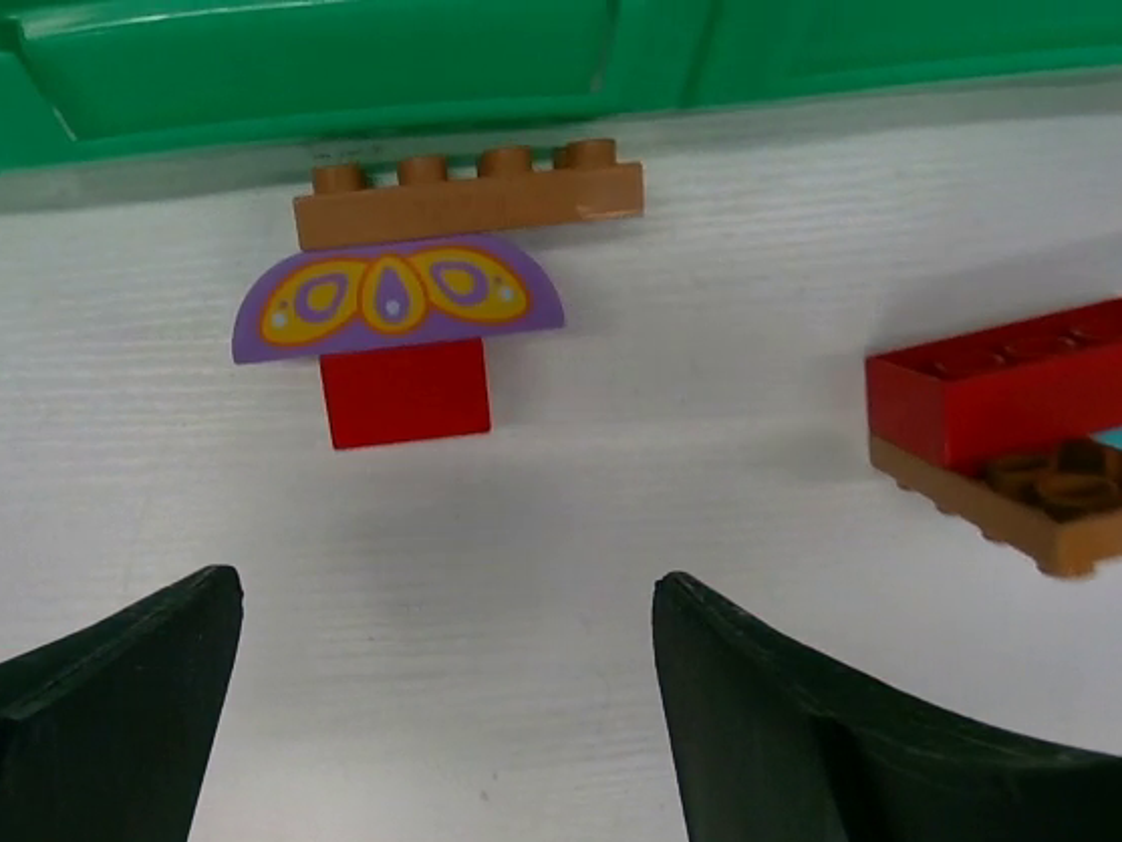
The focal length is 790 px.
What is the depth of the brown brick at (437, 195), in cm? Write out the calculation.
Real span ≈ 6.2 cm
Edge pixels: (294, 210), (642, 174)
Apparent span = √((642 − 294)² + (210 − 174)²) = 350 px
Depth = focal length × real span / apparent span = 790 × 6.2 / 350 = 14.0 cm
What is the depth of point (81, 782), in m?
0.09
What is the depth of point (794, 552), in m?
0.20
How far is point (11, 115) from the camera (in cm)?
12.1
